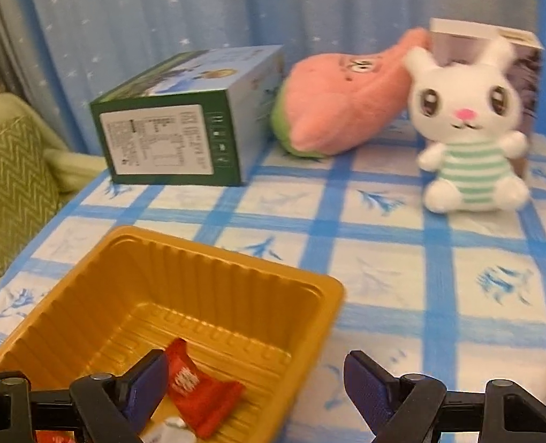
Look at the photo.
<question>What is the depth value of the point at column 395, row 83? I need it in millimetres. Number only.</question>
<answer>452</answer>
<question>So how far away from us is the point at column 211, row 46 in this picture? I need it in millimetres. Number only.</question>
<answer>796</answer>
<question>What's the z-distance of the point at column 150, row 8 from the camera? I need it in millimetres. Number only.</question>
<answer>834</answer>
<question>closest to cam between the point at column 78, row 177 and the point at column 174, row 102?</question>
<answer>point at column 174, row 102</answer>
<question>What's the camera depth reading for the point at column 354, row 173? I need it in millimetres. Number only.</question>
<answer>498</answer>
